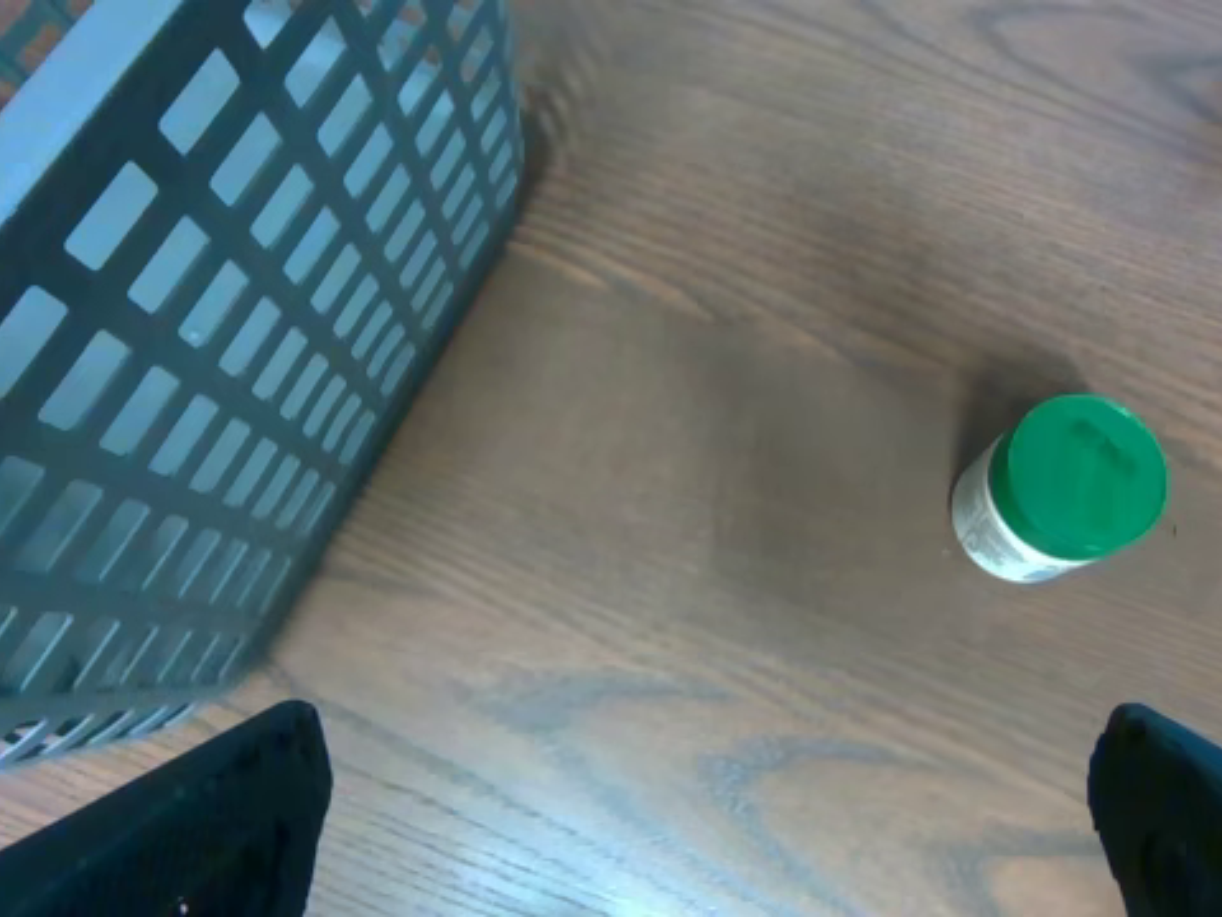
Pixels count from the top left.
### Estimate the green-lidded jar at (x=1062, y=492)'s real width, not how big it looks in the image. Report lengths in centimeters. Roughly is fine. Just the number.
6

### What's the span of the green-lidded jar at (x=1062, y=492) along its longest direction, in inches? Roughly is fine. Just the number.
4

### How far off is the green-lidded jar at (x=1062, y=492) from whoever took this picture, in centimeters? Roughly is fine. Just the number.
33

